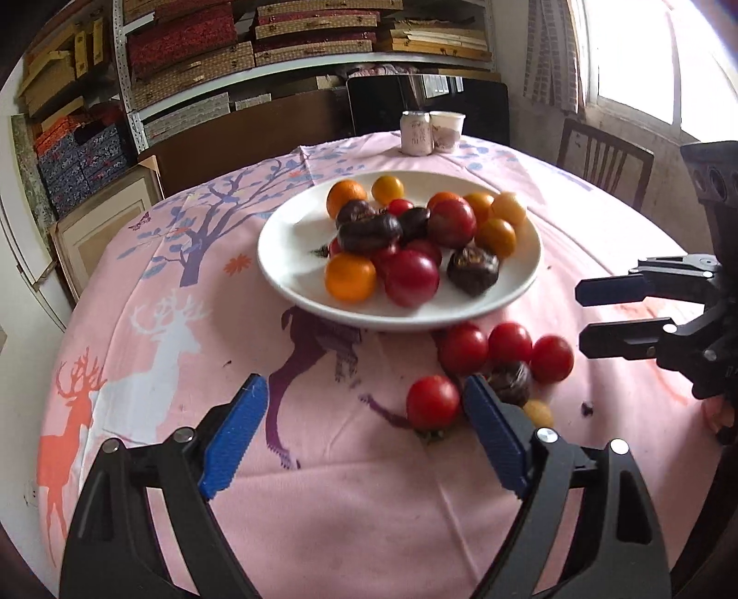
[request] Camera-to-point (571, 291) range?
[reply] Around 206 mm.
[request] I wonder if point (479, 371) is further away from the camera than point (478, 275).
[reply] no
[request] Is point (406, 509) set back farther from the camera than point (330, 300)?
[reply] no
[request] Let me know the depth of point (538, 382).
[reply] 151 mm from the camera.
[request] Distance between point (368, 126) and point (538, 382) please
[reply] Approximately 1227 mm.
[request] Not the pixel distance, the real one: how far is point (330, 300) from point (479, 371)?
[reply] Best guess: 117 mm.
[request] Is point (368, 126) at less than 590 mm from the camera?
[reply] no
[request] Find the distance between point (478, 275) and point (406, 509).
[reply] Around 162 mm, point to point.
